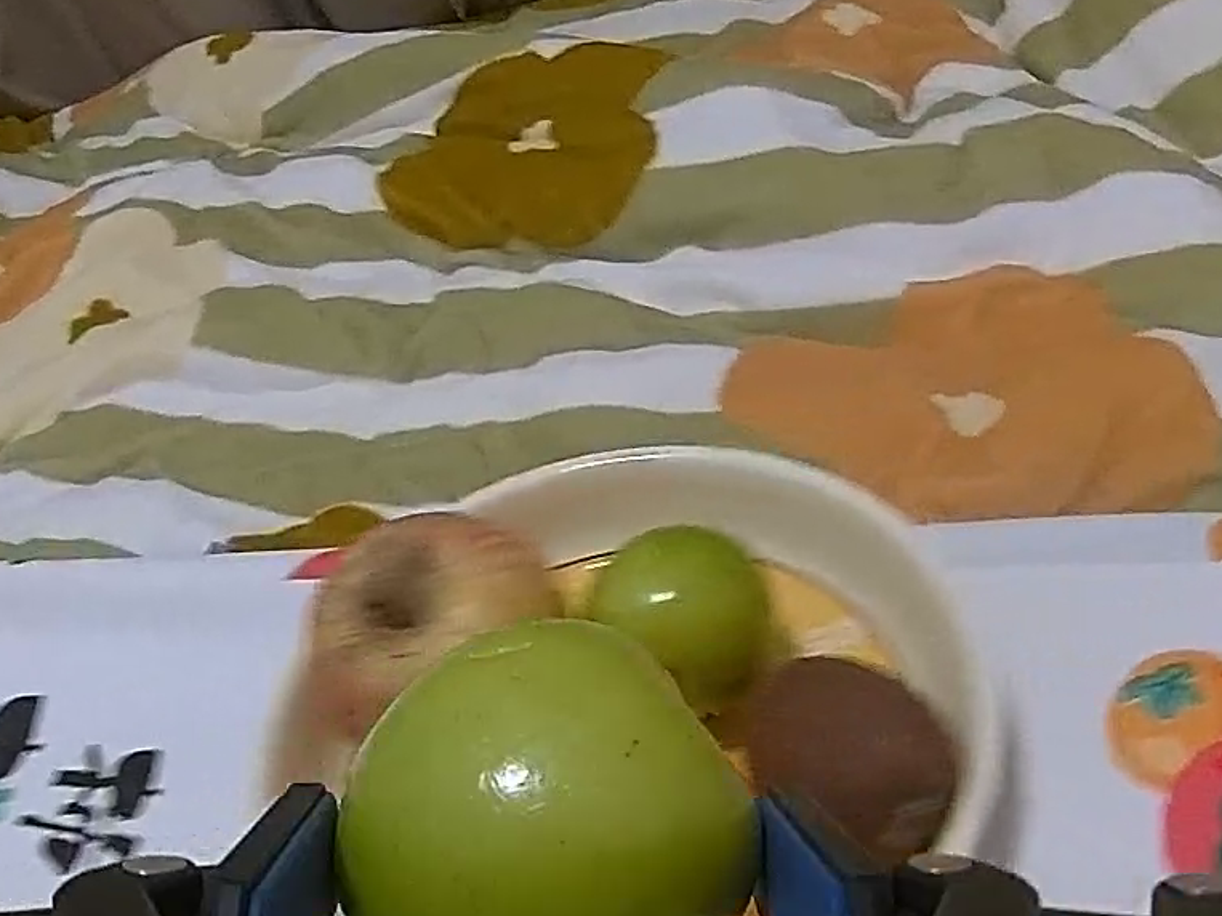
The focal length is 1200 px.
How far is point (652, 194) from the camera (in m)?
0.840
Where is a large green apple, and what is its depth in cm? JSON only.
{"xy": [548, 838], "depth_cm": 12.0}
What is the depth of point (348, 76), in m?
1.139
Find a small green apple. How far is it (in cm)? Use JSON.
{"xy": [681, 585], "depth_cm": 30.5}
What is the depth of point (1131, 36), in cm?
85.0
